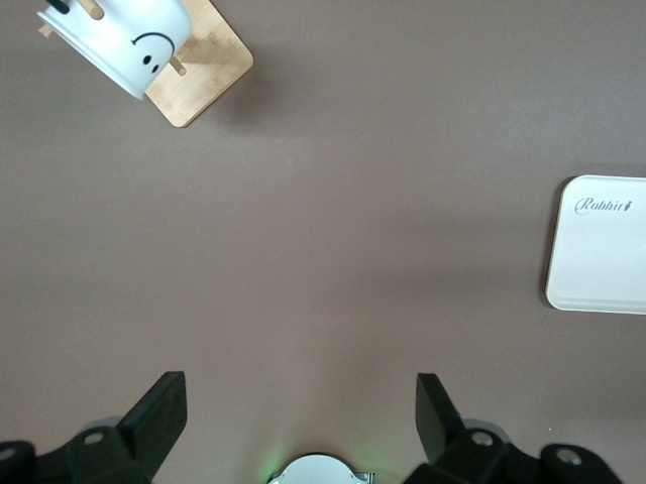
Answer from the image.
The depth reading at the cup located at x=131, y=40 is 33 cm.
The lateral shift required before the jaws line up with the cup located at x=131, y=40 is 15 cm left.
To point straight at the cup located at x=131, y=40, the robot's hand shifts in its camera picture up.
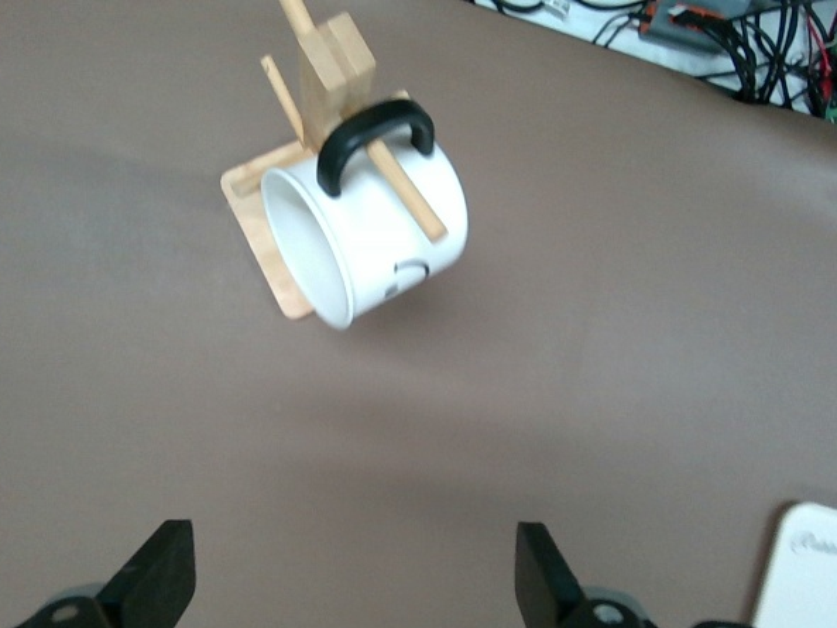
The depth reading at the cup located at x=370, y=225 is 28 cm.
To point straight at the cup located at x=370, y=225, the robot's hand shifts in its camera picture up.
